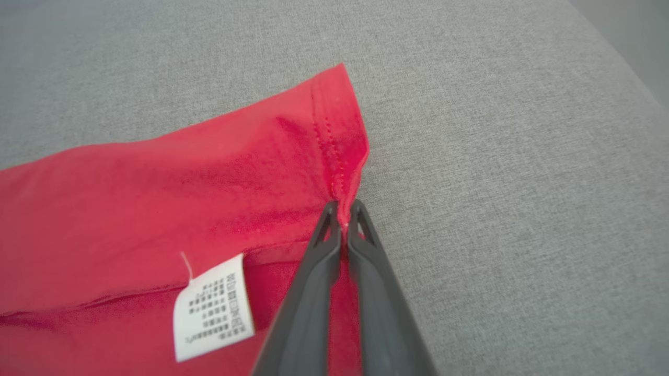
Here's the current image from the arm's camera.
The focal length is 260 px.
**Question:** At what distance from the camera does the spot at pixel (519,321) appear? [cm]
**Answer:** That's 12.3 cm.

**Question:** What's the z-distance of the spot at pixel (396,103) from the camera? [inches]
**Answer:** I'd say 6.7 in.

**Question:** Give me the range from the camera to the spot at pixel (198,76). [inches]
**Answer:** Around 7.2 in.

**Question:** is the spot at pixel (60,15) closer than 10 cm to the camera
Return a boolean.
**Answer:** false

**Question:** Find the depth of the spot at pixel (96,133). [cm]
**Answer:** It's roughly 16.7 cm from the lens.

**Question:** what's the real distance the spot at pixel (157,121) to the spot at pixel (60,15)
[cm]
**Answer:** ~20.6 cm

